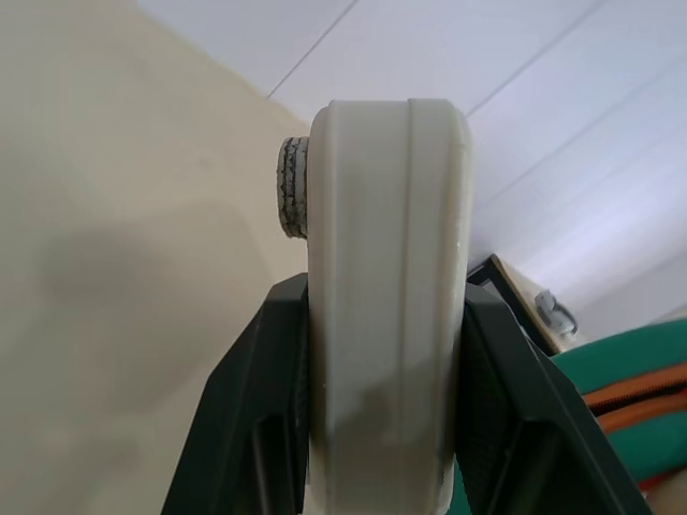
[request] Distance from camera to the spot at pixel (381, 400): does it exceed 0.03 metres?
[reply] Yep
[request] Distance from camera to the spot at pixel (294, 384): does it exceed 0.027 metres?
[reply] Yep
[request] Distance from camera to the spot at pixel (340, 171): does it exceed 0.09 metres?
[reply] Nope
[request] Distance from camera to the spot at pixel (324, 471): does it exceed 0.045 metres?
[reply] Yep
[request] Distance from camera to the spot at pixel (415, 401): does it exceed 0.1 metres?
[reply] Nope
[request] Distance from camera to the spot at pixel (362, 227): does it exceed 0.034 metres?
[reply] Yep
